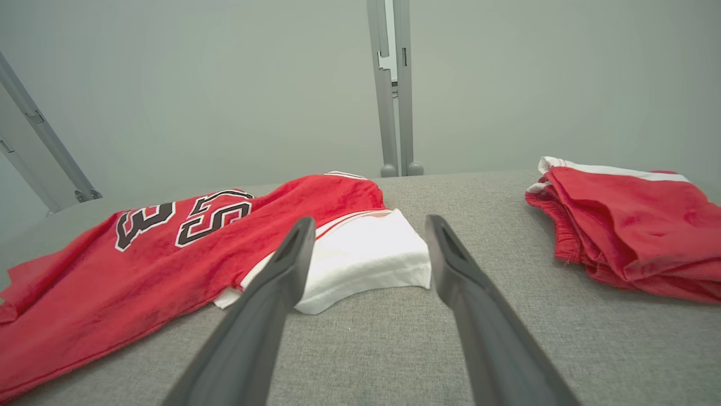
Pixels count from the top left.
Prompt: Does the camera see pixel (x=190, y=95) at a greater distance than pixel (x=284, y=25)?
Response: yes

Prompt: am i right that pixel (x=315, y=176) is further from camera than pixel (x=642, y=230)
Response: yes

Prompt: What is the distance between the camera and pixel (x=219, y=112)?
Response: 0.699 m

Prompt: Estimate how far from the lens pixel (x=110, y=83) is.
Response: 0.692 m

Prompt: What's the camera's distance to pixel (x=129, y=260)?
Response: 0.261 m

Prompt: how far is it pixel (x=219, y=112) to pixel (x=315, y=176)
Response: 0.527 m

